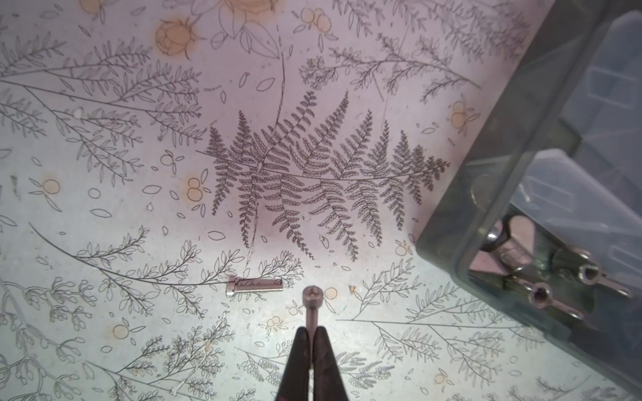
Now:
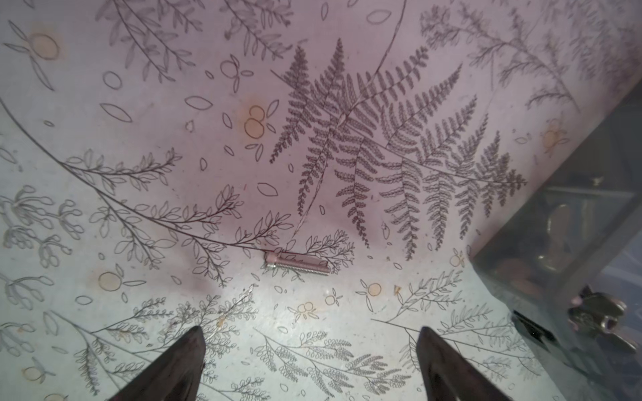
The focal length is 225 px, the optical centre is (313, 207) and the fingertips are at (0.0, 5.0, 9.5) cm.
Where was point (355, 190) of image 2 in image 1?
[287, 216]
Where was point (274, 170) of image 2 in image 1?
[217, 219]
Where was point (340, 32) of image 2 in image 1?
[239, 106]
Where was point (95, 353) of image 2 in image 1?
[122, 388]
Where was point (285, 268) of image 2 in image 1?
[246, 293]
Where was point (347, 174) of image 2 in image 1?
[277, 206]
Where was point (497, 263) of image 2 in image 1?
[438, 242]
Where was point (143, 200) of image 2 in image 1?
[130, 267]
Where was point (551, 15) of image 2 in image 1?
[417, 24]
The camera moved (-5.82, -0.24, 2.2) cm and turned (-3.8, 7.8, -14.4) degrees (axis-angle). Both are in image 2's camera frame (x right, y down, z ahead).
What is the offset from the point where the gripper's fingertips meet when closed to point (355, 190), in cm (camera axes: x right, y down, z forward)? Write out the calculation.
In image 1: (287, 216)
Lens distortion: small
With the camera's turn undone = (287, 216) rotated by (3.8, -7.8, 14.4) degrees = (256, 190)
Parallax in x = 256 - 355 = -99 px
Pixels from centre = 256 - 313 = -57 px
Depth = (focal length * move right - pixels from centre * move ahead) / parallax = (225 * (-5.82) - (-57) * 2.2) / (-99) = (-1309.5 - (-125.4)) / (-99) = -1184.1 / (-99) = 12.0 cm
Right of the camera = (x - centre x) * depth / focal length = (355 - 313) * 12.0 / 225 = 2.2 cm
Down from the camera = (y - centre y) * depth / focal length = (190 - 207) * 12.0 / 225 = -0.9 cm
From the fingertips = (right, down, depth) - fingertips = (2.2, -0.9, 12.0) - (0.0, 5.0, 9.5) = (2.2, -5.9, 2.5) cm
Would the fingertips close on that exact spot? no
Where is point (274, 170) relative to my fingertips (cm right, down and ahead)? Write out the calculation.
In image 1: (217, 219)
Lens distortion: small
With the camera's turn undone = (217, 219) rotated by (3.8, -7.8, 14.4) degrees = (180, 174)
Parallax in x = 180 - 274 = -94 px
Pixels from centre = 180 - 313 = -133 px
Depth = (focal length * move right - pixels from centre * move ahead) / parallax = (225 * (-5.82) - (-133) * 2.2) / (-94) = (-1309.5 - (-292.6)) / (-94) = -1016.9 / (-94) = 10.8 cm
Right of the camera = (x - centre x) * depth / focal length = (274 - 313) * 10.8 / 225 = -1.9 cm
Down from the camera = (y - centre y) * depth / focal length = (170 - 207) * 10.8 / 225 = -1.8 cm
From the fingertips = (right, down, depth) - fingertips = (-1.9, -1.8, 10.8) - (0.0, 5.0, 9.5) = (-1.9, -6.8, 1.3) cm
Would the fingertips close on that exact spot? no
